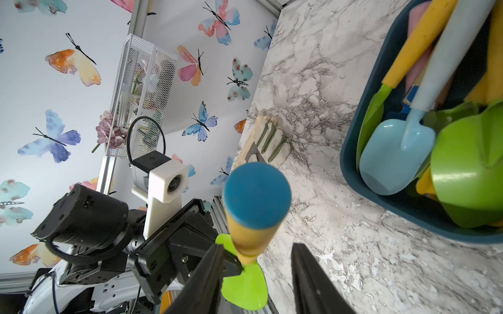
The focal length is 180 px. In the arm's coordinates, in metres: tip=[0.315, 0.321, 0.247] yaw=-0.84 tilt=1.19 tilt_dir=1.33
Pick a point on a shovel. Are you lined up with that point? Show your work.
Shovel: pixel (397, 151)
Going straight down, the gripper lands at: (410, 247)
Error right in the picture ~ 0.029 m (as if seen from straight overhead; perspective puts the point's pixel left of the landing spot)
Error up in the picture ~ 0.101 m
Picture right, in the arm's axes = (cos(yaw), sin(yaw)) = (cos(-0.84), sin(-0.84)) = (0.667, -0.745)
Picture up, in the arm's axes = (-sin(yaw), cos(yaw)) = (0.745, 0.667)
Move = error right * picture right + error up * picture up = 0.029 * (0.667, -0.745) + 0.101 * (0.745, 0.667) = (0.095, 0.046) m
Goal = tip + move = (0.315, 0.321) + (0.095, 0.046) = (0.410, 0.367) m
Length of the move = sqrt(0.095**2 + 0.046**2) = 0.106 m
Lined up (within 0.02 m)? 0.106 >= 0.02, so no
